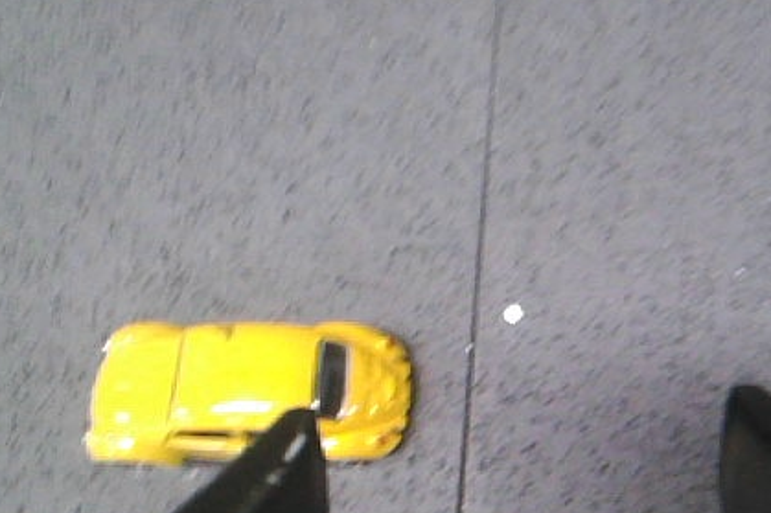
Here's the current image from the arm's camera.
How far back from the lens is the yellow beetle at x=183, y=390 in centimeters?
29.0
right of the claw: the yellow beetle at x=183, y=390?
no
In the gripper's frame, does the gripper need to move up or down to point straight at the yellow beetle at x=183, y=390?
down
